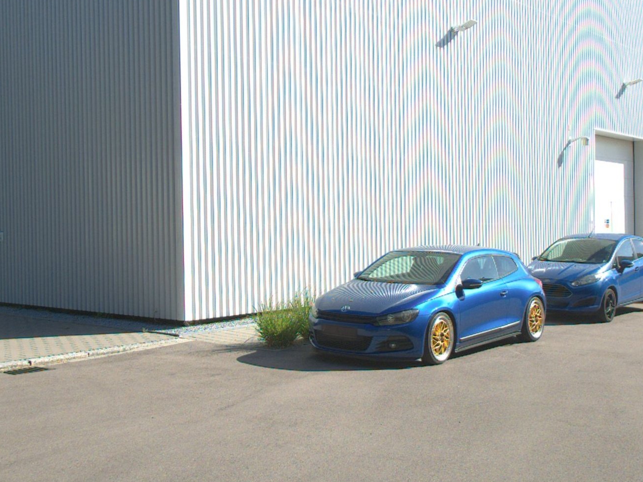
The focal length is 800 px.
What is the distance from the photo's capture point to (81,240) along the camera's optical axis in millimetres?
14956

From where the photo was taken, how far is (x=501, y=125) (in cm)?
2069

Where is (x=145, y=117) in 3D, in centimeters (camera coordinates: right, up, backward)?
(-300, 200, -1356)

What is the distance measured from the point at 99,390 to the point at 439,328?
4066mm

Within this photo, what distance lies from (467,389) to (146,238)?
714cm

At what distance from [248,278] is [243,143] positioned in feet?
7.42

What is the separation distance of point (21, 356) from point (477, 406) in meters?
6.29

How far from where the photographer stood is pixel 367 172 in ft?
54.2

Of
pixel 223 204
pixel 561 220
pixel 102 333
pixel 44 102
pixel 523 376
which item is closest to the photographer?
pixel 523 376

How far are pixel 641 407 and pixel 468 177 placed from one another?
12307 millimetres

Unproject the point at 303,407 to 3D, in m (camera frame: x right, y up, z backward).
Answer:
(-0.16, -1.44, -7.26)

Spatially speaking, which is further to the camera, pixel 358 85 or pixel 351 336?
pixel 358 85

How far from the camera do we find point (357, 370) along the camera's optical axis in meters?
9.25

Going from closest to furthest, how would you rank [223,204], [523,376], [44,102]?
[523,376]
[223,204]
[44,102]

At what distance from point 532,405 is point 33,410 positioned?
4636 mm

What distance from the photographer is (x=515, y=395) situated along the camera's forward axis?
7973 millimetres

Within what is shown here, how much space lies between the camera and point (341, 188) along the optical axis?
15819 millimetres

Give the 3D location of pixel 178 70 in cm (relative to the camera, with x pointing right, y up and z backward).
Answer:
(-231, 263, -1289)

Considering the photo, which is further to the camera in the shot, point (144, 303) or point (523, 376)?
point (144, 303)

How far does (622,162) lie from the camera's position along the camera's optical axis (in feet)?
92.9

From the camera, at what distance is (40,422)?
6.64 meters

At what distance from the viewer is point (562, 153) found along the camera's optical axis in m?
23.8
